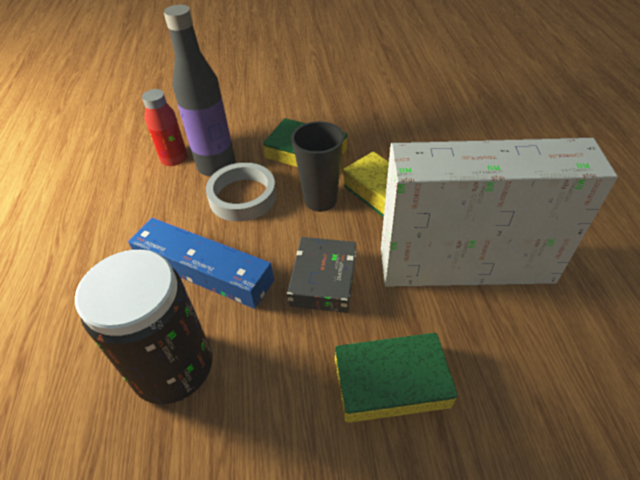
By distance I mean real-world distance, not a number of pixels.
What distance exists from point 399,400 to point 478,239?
0.186 metres

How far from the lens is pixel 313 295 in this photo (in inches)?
20.73

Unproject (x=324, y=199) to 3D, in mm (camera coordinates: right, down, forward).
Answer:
(6, -54, 631)

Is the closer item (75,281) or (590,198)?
(590,198)

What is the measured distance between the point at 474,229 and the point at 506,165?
0.242 ft

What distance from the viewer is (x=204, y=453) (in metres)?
0.446

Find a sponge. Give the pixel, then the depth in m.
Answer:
(393, 377), 0.458 m

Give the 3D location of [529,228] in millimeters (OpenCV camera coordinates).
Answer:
(216, -12, 486)

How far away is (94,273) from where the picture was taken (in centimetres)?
40.3

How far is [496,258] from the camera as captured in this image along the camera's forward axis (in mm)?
523

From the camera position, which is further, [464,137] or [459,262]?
[464,137]

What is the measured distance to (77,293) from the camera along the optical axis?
0.390 metres

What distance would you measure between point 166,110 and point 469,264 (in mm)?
461

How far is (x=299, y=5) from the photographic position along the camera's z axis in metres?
1.095

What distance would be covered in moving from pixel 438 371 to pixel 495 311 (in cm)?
12.2

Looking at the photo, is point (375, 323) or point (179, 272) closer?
point (375, 323)

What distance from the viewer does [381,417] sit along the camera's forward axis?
45.9 cm

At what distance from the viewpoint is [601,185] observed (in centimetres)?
44.1
